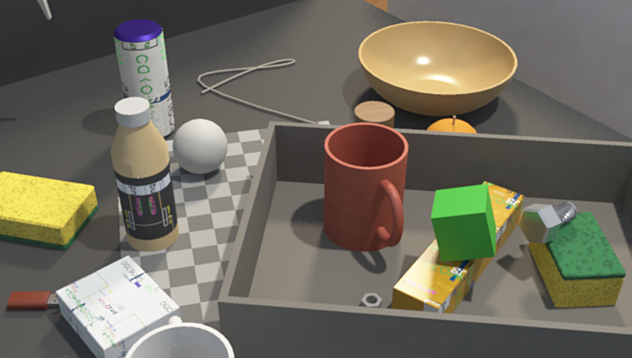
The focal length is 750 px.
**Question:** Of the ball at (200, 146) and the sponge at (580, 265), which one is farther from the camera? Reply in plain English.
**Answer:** Between the sponge at (580, 265) and the ball at (200, 146), the object deeper in the scene is the ball.

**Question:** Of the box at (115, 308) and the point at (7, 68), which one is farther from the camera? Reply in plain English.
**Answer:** Between the point at (7, 68) and the box at (115, 308), the object deeper in the scene is the point at (7, 68).

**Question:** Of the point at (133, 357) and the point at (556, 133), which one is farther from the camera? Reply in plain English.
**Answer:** Between the point at (556, 133) and the point at (133, 357), the object deeper in the scene is the point at (556, 133).

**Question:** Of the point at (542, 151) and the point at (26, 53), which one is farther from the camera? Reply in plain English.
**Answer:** Between the point at (26, 53) and the point at (542, 151), the object deeper in the scene is the point at (26, 53).

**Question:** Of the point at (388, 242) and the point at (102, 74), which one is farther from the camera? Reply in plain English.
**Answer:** Between the point at (102, 74) and the point at (388, 242), the object deeper in the scene is the point at (102, 74).

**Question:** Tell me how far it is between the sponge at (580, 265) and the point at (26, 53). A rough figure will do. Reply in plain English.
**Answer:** A straight line from the sponge at (580, 265) to the point at (26, 53) would be 0.77 m long.

